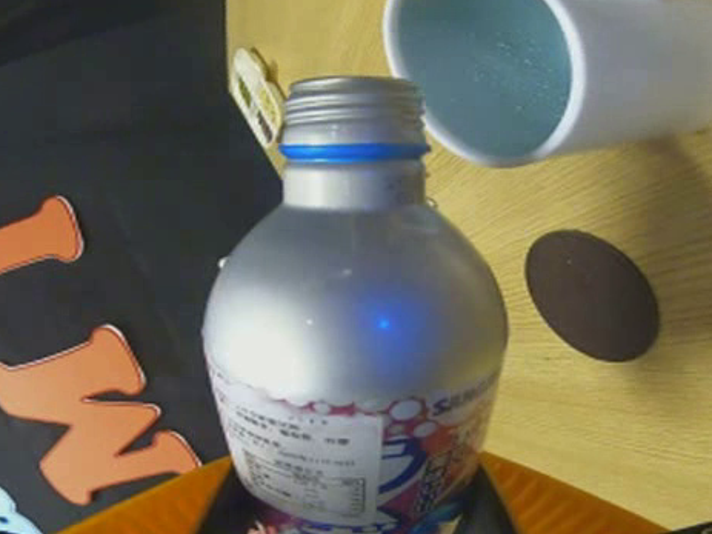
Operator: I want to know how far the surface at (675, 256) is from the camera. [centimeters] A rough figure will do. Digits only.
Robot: 16
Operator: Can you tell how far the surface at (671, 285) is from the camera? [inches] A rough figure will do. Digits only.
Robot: 7
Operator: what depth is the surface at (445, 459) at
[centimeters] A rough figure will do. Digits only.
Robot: 10
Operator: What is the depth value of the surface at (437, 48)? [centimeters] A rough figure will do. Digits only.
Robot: 12
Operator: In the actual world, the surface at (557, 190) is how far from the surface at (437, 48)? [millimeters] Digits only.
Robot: 109
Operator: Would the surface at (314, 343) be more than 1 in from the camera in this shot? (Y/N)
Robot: Y
